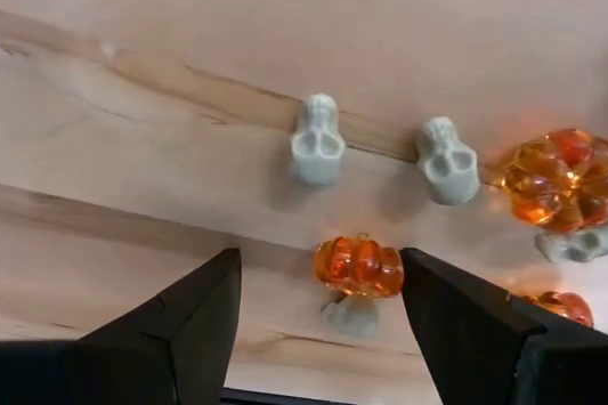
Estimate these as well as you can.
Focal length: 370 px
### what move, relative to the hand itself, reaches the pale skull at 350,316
It needs 9 mm to the right, 21 mm down and 1 mm forward.

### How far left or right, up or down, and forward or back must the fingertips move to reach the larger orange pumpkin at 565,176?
47 mm to the right, 33 mm up and 23 mm back.

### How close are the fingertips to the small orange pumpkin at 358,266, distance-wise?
15 mm in a straight line.

